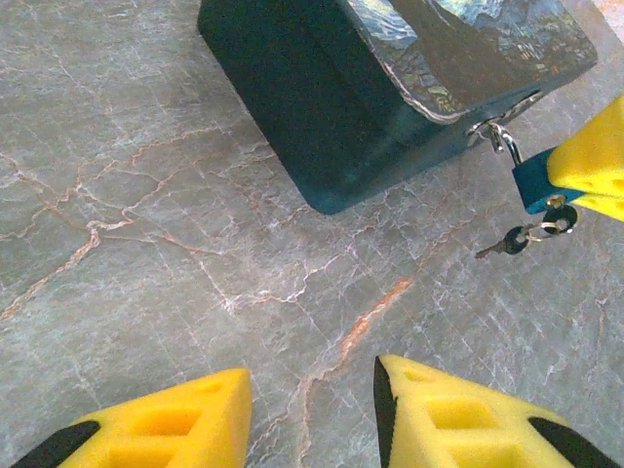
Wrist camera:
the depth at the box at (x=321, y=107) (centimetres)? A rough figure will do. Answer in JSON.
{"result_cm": 14}
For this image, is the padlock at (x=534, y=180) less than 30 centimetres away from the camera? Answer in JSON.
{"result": true}
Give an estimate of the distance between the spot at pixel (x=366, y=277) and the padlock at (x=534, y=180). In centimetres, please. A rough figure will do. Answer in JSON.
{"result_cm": 9}
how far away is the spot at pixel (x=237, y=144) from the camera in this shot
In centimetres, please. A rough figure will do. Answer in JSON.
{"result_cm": 17}
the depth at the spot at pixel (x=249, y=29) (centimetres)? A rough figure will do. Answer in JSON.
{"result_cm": 16}
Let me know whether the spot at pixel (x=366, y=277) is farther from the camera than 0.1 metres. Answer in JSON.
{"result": true}
